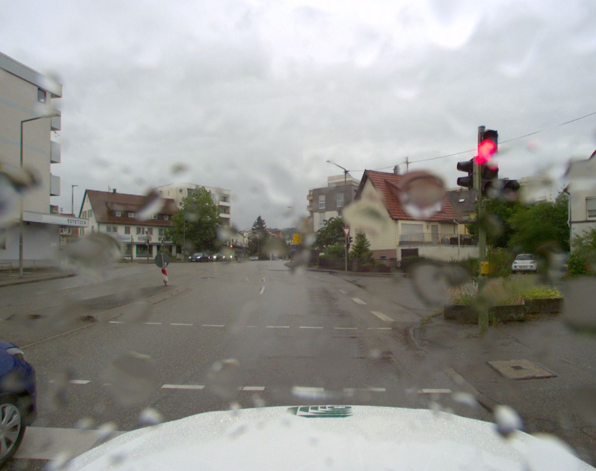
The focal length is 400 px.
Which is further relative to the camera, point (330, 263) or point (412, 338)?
point (330, 263)

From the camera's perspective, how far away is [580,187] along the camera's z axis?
2399 centimetres

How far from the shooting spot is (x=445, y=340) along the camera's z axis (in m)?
6.62

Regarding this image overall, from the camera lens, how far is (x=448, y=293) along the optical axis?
28.9 feet

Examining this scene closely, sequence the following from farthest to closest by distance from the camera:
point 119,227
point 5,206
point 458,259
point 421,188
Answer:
1. point 119,227
2. point 421,188
3. point 5,206
4. point 458,259

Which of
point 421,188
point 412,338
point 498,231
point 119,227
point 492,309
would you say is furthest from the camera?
point 119,227

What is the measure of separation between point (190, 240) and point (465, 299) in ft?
226

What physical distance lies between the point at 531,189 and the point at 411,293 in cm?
3269

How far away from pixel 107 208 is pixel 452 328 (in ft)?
254

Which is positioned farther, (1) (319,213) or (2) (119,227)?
(2) (119,227)

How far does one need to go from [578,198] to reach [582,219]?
130cm

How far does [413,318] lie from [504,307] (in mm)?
2092

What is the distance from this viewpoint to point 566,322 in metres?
7.25

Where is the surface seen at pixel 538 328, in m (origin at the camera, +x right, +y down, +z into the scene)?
(4.27, 1.63, 6.86)

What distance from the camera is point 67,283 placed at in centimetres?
1946

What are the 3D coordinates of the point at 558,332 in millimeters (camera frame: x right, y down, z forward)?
(4358, 1600, 6447)

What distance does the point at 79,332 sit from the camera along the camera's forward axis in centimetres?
779

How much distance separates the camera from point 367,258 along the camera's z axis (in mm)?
33023

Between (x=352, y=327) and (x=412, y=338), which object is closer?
(x=412, y=338)

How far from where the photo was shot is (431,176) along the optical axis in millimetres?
40328

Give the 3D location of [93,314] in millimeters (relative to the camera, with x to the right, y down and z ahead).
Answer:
(-4599, 1768, 9109)

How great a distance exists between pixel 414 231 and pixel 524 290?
85.7 feet

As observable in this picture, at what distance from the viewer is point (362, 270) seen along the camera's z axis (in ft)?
104
